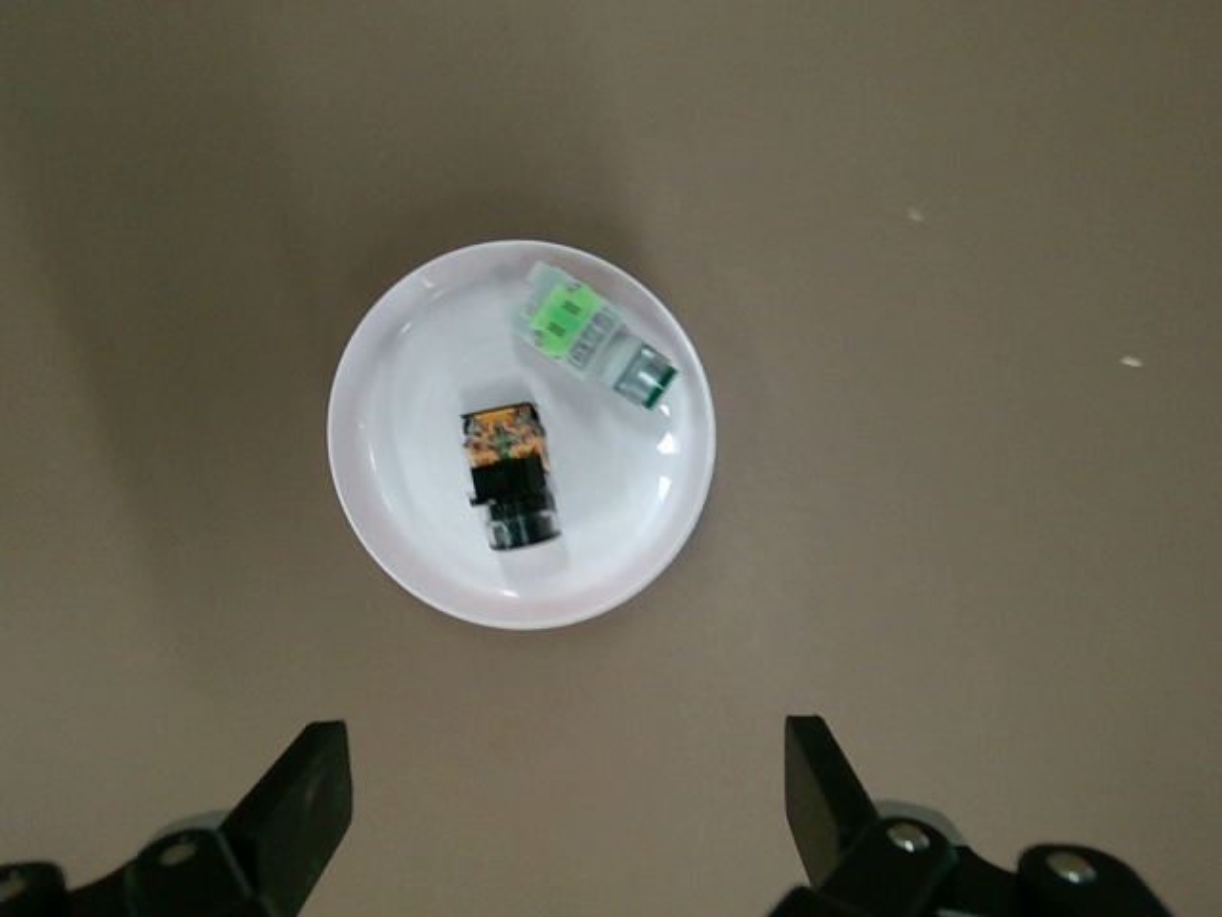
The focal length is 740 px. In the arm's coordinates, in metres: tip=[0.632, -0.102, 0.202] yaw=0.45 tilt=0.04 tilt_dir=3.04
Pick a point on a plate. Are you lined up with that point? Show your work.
Plate: at (434, 354)
Where the gripper would land: (604, 543)
Offset right in the picture: about -0.082 m
Offset up in the picture: about 0.094 m
Picture right, in the arm's axes = (cos(yaw), sin(yaw)) = (cos(0.45), sin(0.45)) = (0.900, 0.435)
Picture up, in the arm's axes = (-sin(yaw), cos(yaw)) = (-0.435, 0.900)
Move = offset right * picture right + offset up * picture up = -0.082 * (0.900, 0.435) + 0.094 * (-0.435, 0.900) = (-0.115, 0.049) m
Target = tip + move = (0.632, -0.102) + (-0.115, 0.049) = (0.517, -0.053) m
Distance to move = sqrt((-0.115)^2 + 0.049^2) = 0.125 m
Lined up (within 0.02 m)? 0.125 >= 0.02, so no
